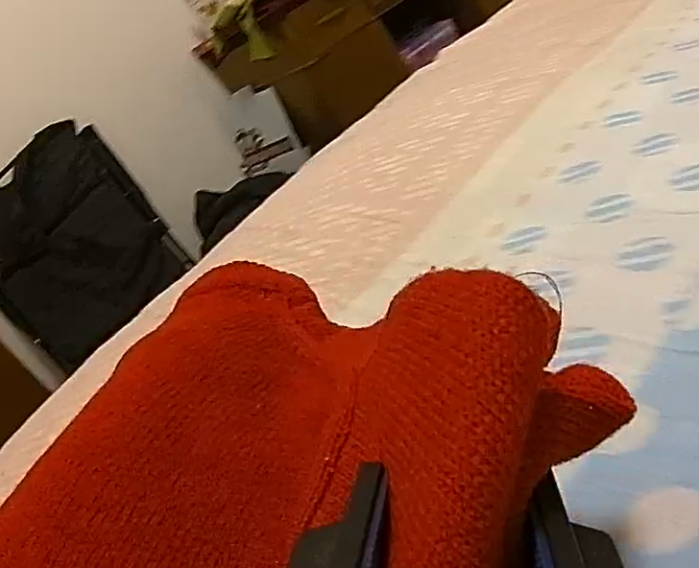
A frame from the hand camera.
depth reading for the cluttered wooden desk at pixel x=368, y=3 - 68.8 inches
the surface at x=222, y=185 observed depth - 84.0 inches
range to the black folding chair at pixel x=59, y=234 - 66.1 inches
camera range to the surface at x=177, y=124 - 78.8 inches
depth to the surface at x=184, y=365 - 7.8 inches
3D distance between the black folding chair at pixel x=59, y=234 and the cluttered wooden desk at pixel x=368, y=3 - 47.0 inches
